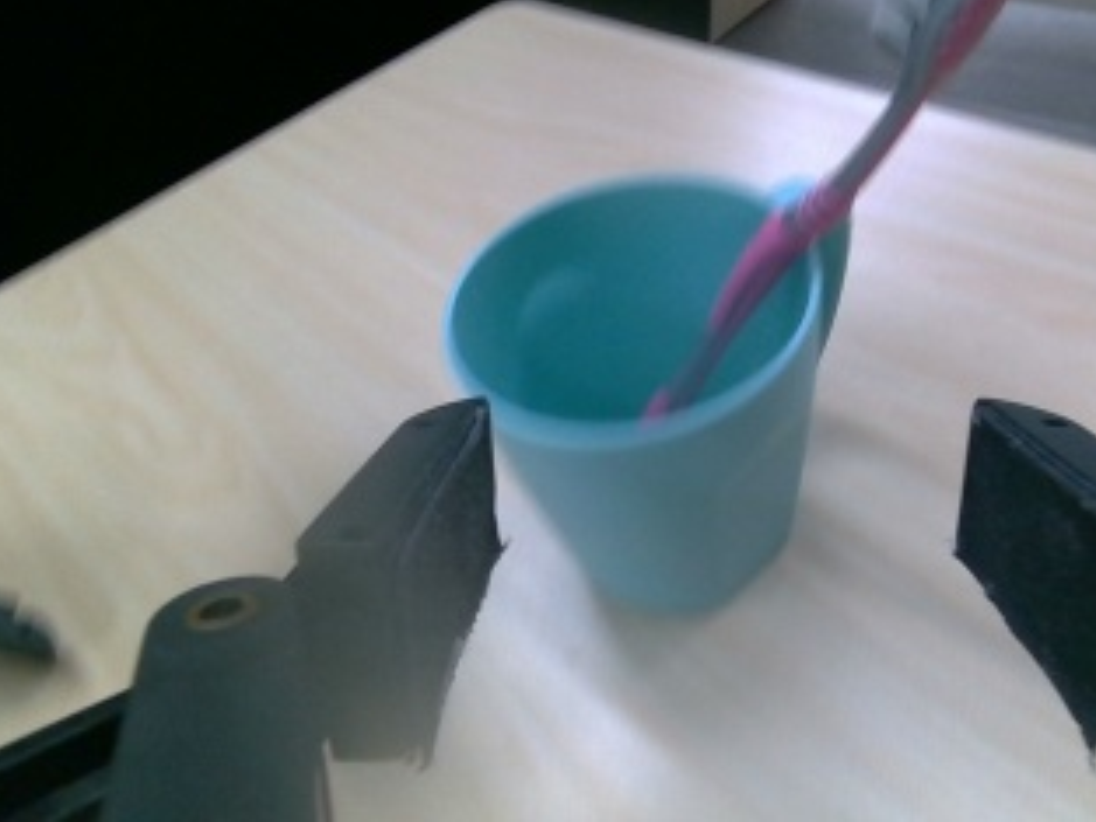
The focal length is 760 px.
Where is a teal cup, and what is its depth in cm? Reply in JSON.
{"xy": [583, 299], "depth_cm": 22.0}
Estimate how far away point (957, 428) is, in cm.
25.5
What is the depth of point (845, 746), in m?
0.197
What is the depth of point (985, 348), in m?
0.277
